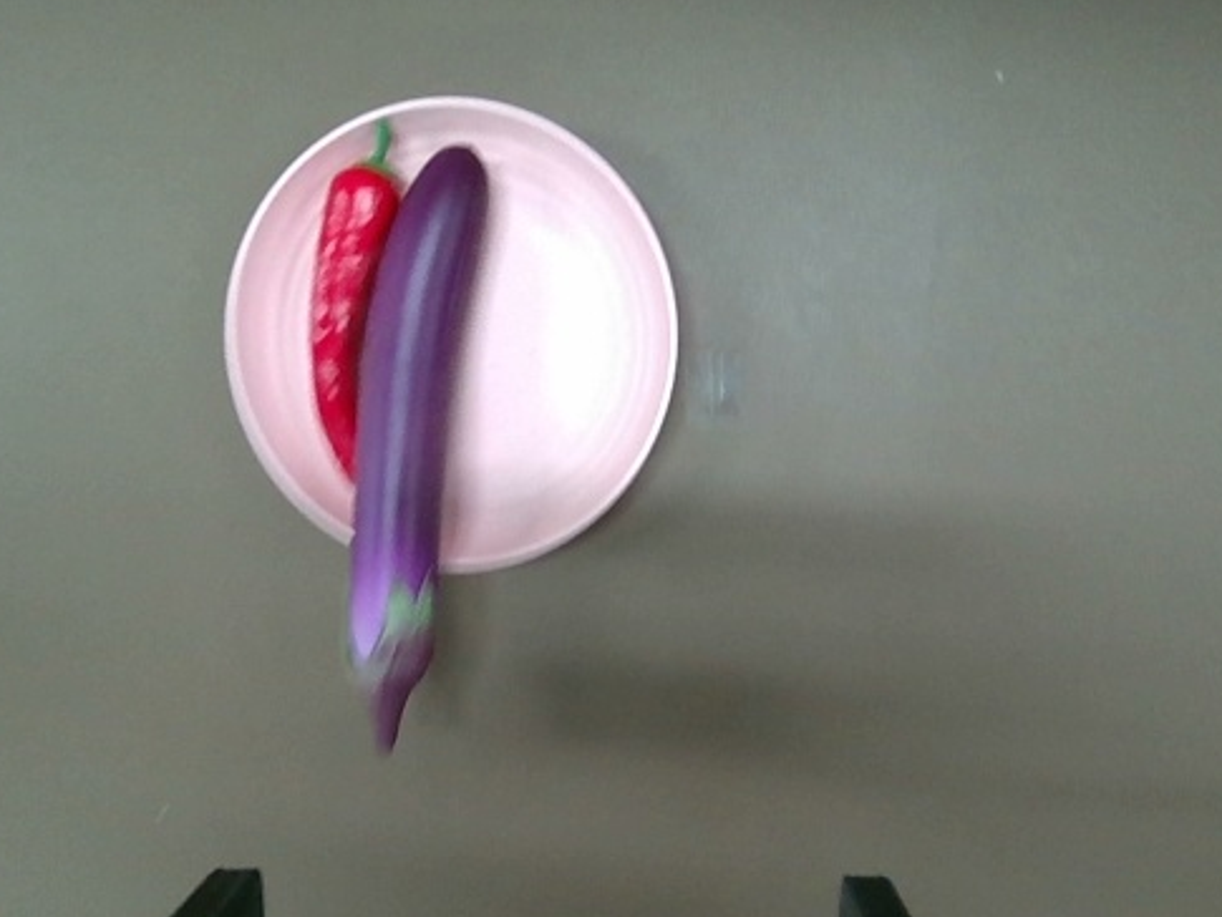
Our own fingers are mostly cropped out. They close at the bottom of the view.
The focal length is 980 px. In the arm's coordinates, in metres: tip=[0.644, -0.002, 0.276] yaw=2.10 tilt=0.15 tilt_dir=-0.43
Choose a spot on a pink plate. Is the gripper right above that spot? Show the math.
Pink plate: pixel (568, 369)
Where the gripper would land: (673, 553)
Error right in the picture ≈ -0.046 m
Error up in the picture ≈ 0.082 m
Picture right, in the arm's axes = (cos(yaw), sin(yaw)) = (cos(2.10), sin(2.10)) = (-0.505, 0.863)
Picture up, in the arm's axes = (-sin(yaw), cos(yaw)) = (-0.863, -0.505)
Move = error right × picture right + error up × picture up = -0.046 × (-0.505, 0.863) + 0.082 × (-0.863, -0.505) = (-0.048, -0.081) m
Goal = tip + move = (0.644, -0.002) + (-0.048, -0.081) = (0.596, -0.083) m
Length of the move = √((-0.048)² + (-0.081)²) = 0.094 m
Lined up (within 0.02 m)? 0.094 ≥ 0.02, so no
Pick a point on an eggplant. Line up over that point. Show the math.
Eggplant: pixel (434, 248)
Where the gripper would land: (673, 553)
Error right in the picture ≈ -0.093 m
Error up in the picture ≈ 0.133 m
Picture right, in the arm's axes = (cos(yaw), sin(yaw)) = (cos(2.10), sin(2.10)) = (-0.505, 0.863)
Picture up, in the arm's axes = (-sin(yaw), cos(yaw)) = (-0.863, -0.505)
Move = error right × picture right + error up × picture up = -0.093 × (-0.505, 0.863) + 0.133 × (-0.863, -0.505) = (-0.068, -0.147) m
Goal = tip + move = (0.644, -0.002) + (-0.068, -0.147) = (0.576, -0.149) m
Length of the move = √((-0.068)² + (-0.147)²) = 0.162 m
Lined up already (within 0.02 m)? 0.162 ≥ 0.02, so no
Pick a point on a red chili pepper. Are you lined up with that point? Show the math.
Red chili pepper: pixel (361, 205)
Where the gripper would land: (673, 553)
Error right in the picture ≈ -0.127 m
Error up in the picture ≈ 0.152 m
Picture right, in the arm's axes = (cos(yaw), sin(yaw)) = (cos(2.10), sin(2.10)) = (-0.505, 0.863)
Picture up, in the arm's axes = (-sin(yaw), cos(yaw)) = (-0.863, -0.505)
Move = error right × picture right + error up × picture up = -0.127 × (-0.505, 0.863) + 0.152 × (-0.863, -0.505) = (-0.067, -0.186) m
Goal = tip + move = (0.644, -0.002) + (-0.067, -0.186) = (0.577, -0.188) m
Length of the move = √((-0.067)² + (-0.186)²) = 0.198 m
Lined up (within 0.02 m)? 0.198 ≥ 0.02, so no
